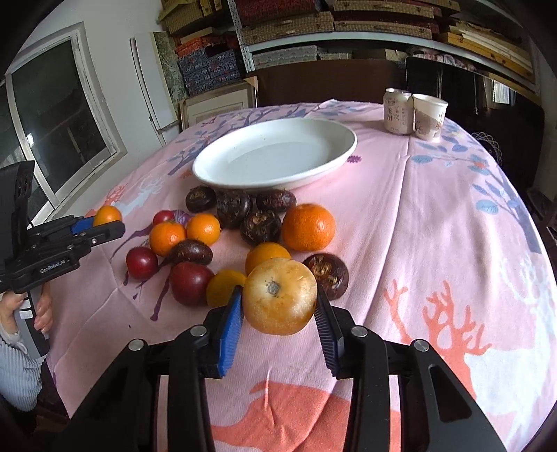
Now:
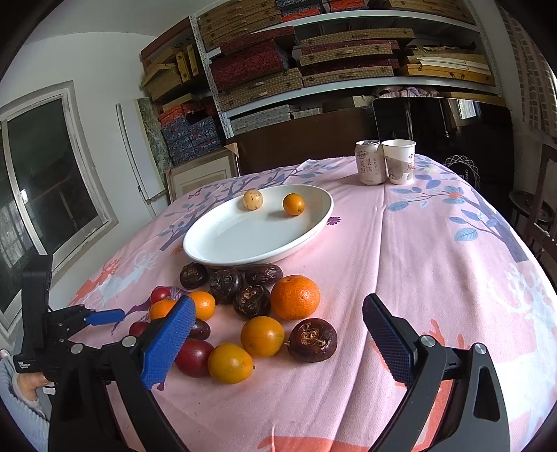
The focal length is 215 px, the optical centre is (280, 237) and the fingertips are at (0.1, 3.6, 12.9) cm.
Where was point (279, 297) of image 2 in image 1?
[292, 224]
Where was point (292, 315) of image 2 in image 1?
[304, 245]
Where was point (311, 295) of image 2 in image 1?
[326, 226]
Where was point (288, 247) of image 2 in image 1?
[304, 175]
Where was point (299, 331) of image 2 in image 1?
[310, 264]
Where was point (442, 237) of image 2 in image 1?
[464, 201]
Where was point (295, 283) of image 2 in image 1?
[311, 210]
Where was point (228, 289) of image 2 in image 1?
[235, 213]
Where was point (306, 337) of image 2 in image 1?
[317, 271]
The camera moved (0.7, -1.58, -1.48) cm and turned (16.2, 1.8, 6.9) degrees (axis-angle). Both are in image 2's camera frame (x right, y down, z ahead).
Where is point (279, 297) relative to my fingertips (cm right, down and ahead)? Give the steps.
Match in image 1: (292, 224)
Lens distortion: too large to triangulate
Estimated depth ≈ 18.7 cm
Right of the camera ≈ -0.1 cm
Down from the camera ≈ 5.4 cm
Offset = (right, down, depth) − fingertips = (-0.1, 5.4, 18.7) − (0.1, 3.6, 12.9) = (-0.2, 1.8, 5.8) cm
Is that point where the fingertips would close? no
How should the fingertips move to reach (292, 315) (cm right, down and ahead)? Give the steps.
Match in image 1: (304, 245)
Lens distortion: too large to triangulate
Estimated depth ≈ 18.2 cm
Right of the camera ≈ 1.1 cm
Down from the camera ≈ 6.9 cm
Offset = (right, down, depth) − fingertips = (1.1, 6.9, 18.2) − (0.1, 3.6, 12.9) = (1.0, 3.3, 5.3) cm
Is that point where the fingertips would close? no
